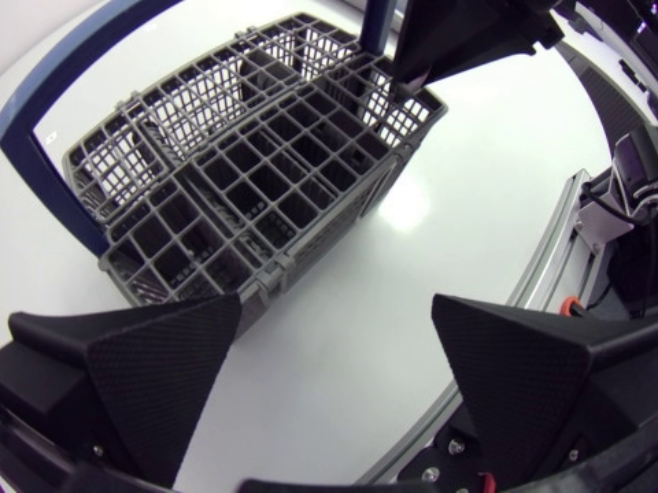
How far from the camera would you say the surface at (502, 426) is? It's roughly 0.062 metres from the lens.
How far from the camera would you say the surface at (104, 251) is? Depth: 0.122 metres.
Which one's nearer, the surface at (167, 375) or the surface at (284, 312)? The closer one is the surface at (167, 375).
